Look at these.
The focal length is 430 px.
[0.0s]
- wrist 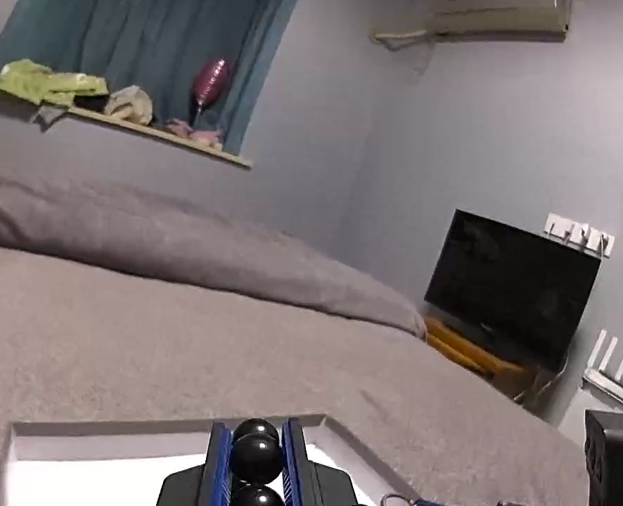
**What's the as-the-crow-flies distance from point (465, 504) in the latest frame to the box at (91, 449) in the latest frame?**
37 centimeters

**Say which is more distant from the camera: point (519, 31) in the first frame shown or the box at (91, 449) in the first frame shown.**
Point (519, 31) in the first frame shown

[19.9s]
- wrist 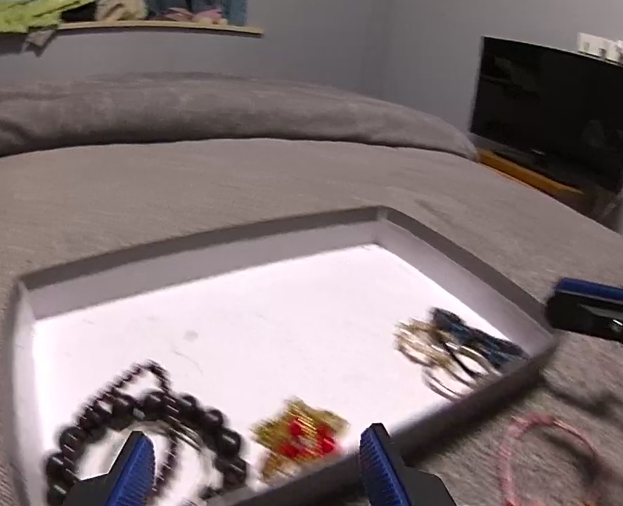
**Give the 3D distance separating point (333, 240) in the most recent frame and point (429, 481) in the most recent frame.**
27 centimeters

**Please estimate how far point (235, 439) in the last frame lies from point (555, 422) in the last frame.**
18 centimeters

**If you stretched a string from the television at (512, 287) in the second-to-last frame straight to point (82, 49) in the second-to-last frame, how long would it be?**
265 centimeters

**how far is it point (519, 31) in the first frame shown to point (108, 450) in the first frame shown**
256 centimeters

